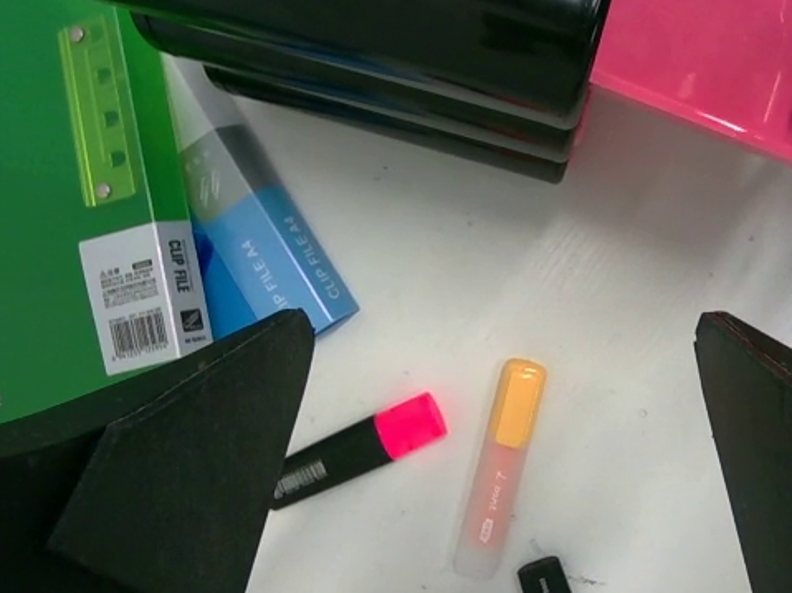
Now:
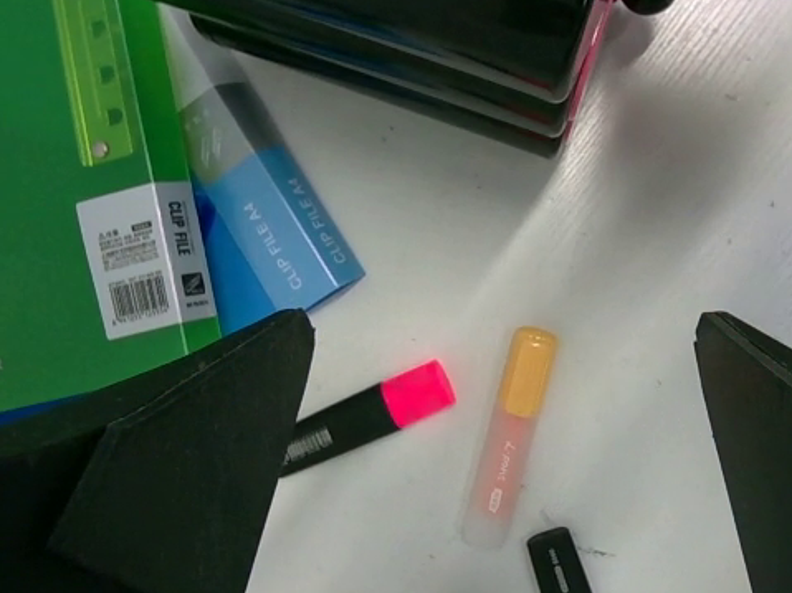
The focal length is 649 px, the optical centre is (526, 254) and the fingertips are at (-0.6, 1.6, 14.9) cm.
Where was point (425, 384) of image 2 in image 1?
[418, 415]
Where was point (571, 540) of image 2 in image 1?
[561, 570]
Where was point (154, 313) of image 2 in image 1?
[153, 348]
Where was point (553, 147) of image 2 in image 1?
[558, 173]
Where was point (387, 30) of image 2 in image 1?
[383, 65]
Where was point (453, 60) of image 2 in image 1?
[459, 92]
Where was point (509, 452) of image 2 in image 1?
[500, 482]
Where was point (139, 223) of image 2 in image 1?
[140, 262]
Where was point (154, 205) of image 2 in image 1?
[155, 244]
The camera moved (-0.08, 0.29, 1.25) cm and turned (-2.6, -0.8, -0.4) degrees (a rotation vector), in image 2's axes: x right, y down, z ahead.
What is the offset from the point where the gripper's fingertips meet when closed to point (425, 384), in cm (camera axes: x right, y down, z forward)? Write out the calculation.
Match in image 1: (418, 415)
Lens distortion: small
With the camera's turn undone = (418, 415) rotated by (2.6, 0.8, 0.4) degrees = (427, 383)
Parallax in x = 427 − 425 = 2 px, too small to triangulate
Depth ≈ 33.6 cm
Right of the camera = (x − centre x) × depth / focal length = (425 − 526) × 33.6 / 649 = -5.2 cm
Down from the camera = (y − centre y) × depth / focal length = (384 − 254) × 33.6 / 649 = 6.7 cm
Offset = (right, down, depth) − fingertips = (-5.2, 6.7, 33.6) − (-0.6, 1.6, 14.9) = (-4.6, 5.1, 18.7) cm
Would the fingertips close on that exact spot? no
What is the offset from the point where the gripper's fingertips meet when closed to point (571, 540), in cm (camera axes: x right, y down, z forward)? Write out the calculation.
Match in image 1: (561, 570)
Lens distortion: small
With the camera's turn undone = (561, 570) rotated by (2.6, 0.8, 0.4) degrees = (567, 535)
Parallax in y = 535 − 540 = -5 px, too small to triangulate
Depth ≈ 34.0 cm
Right of the camera = (x − centre x) × depth / focal length = (571 − 526) × 34.0 / 649 = 2.4 cm
Down from the camera = (y − centre y) × depth / focal length = (540 − 254) × 34.0 / 649 = 15.0 cm
Offset = (right, down, depth) − fingertips = (2.4, 15.0, 34.0) − (-0.6, 1.6, 14.9) = (3.0, 13.4, 19.1) cm
Would the fingertips close on that exact spot? no
